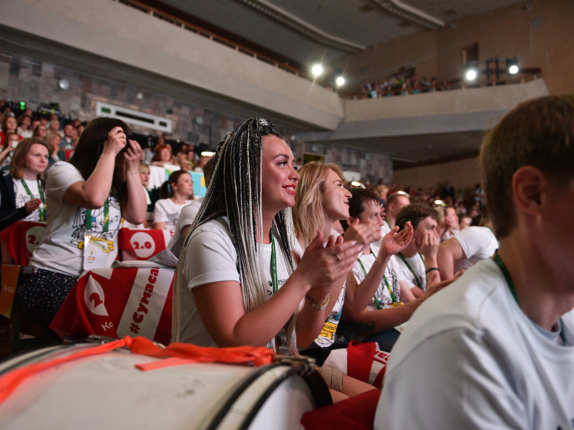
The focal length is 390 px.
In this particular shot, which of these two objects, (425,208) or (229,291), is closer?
(229,291)

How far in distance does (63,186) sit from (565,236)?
2.07 meters

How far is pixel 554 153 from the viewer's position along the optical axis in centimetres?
70

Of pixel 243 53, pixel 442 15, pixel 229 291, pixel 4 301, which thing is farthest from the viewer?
pixel 442 15

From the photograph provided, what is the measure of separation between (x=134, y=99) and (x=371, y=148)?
31.3 ft

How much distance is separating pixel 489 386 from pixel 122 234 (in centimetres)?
240

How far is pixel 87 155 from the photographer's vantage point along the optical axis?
2.15m

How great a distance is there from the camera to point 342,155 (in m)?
16.3

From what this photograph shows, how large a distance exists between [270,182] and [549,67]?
53.3 ft

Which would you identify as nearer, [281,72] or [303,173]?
[303,173]

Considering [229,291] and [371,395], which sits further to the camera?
[229,291]

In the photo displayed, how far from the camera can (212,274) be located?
1.16 metres

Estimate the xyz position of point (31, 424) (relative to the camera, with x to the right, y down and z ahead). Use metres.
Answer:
(-0.38, 0.31, 0.57)

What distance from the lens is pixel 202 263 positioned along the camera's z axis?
1189 mm

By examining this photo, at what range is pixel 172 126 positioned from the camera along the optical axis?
1184 cm

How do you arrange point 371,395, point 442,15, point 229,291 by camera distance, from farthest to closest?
point 442,15 → point 229,291 → point 371,395

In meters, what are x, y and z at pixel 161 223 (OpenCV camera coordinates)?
(-1.27, 0.09, 3.91)

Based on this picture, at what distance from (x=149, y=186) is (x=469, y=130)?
12170 millimetres

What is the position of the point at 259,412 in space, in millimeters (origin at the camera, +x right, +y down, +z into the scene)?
(-43, 307, 608)

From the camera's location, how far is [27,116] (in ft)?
23.1

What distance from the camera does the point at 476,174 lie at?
16.3 meters

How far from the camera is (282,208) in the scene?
1486 millimetres

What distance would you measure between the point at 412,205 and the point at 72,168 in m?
2.48
